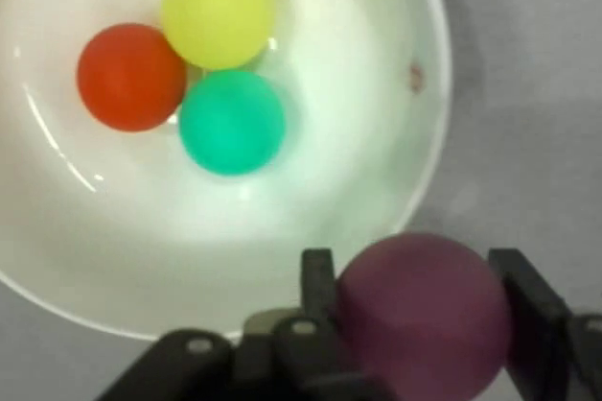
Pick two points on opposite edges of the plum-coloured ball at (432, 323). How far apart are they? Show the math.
Actual size ≈ 3.8 cm
Edge pixels: (362, 253), (491, 382)
Size in the image = √((491 − 362)² + (382 − 253)²) = 182 px
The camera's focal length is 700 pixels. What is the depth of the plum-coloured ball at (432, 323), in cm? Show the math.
Depth = focal length × actual size ÷ size in the image = 700 × 3.8 ÷ 182 = 14.6 cm
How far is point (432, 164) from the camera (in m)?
0.214
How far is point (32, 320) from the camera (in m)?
0.343
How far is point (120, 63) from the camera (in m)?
0.244
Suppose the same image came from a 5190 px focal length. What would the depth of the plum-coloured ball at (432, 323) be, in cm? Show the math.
Depth = focal length × actual size ÷ size in the image = 5190 × 3.8 ÷ 182 = 108.4 cm
